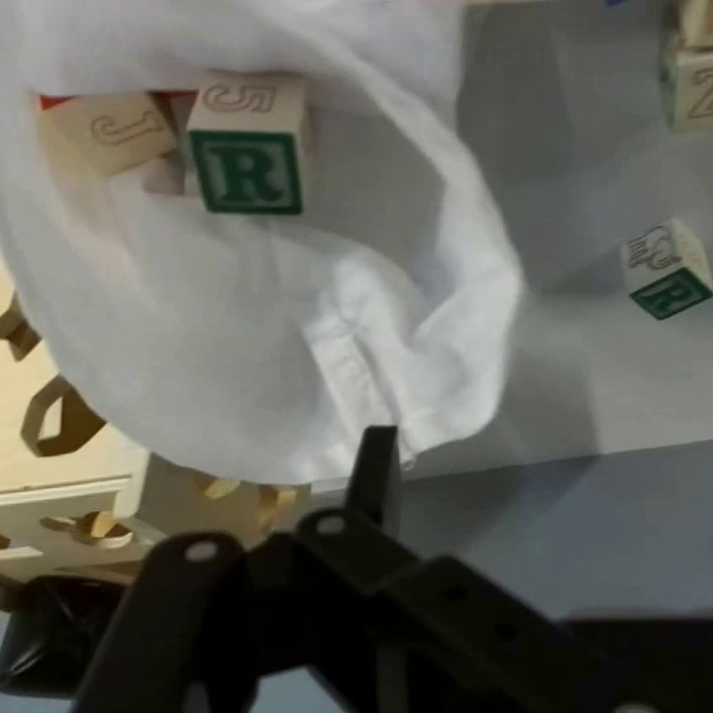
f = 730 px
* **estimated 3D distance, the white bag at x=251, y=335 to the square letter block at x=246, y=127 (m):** 0.061
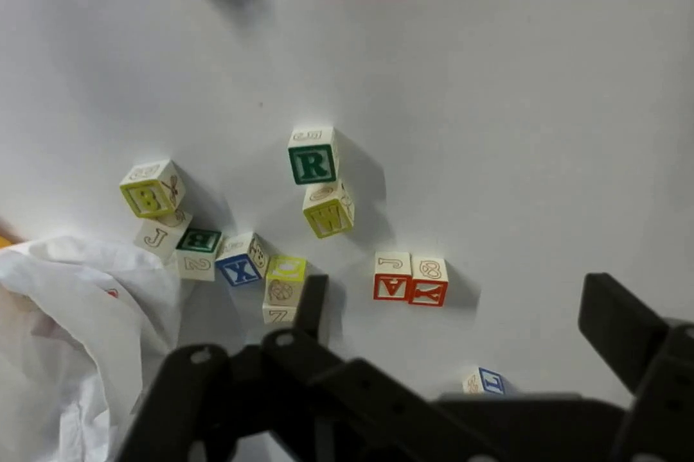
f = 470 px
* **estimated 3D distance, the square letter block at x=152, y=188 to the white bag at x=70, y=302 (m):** 0.091
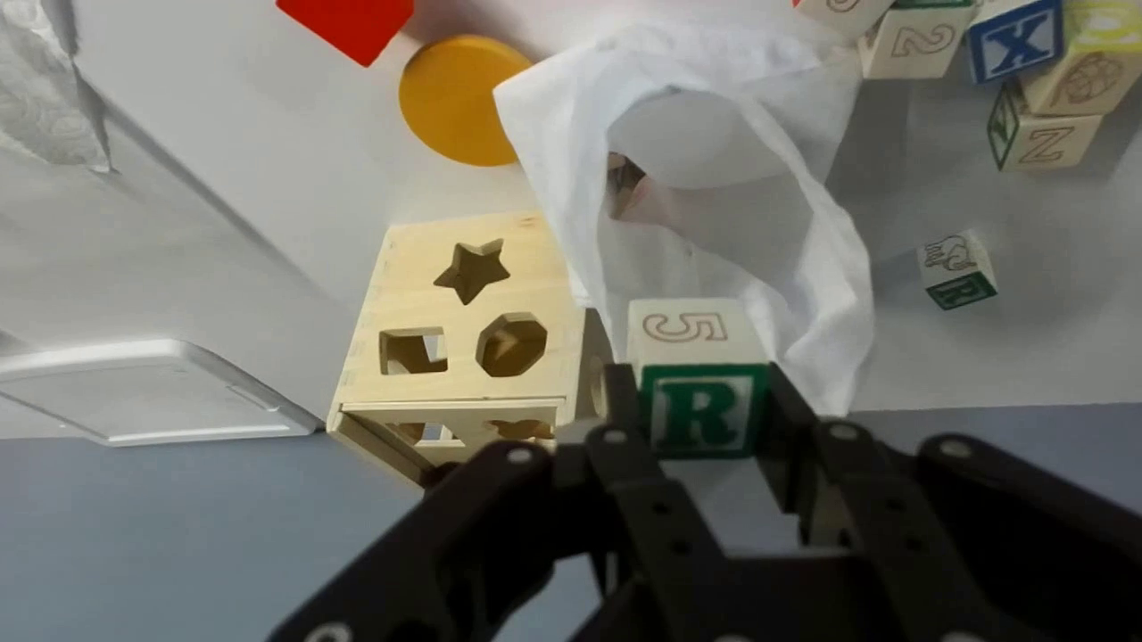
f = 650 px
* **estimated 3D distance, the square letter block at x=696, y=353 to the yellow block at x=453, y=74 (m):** 0.196
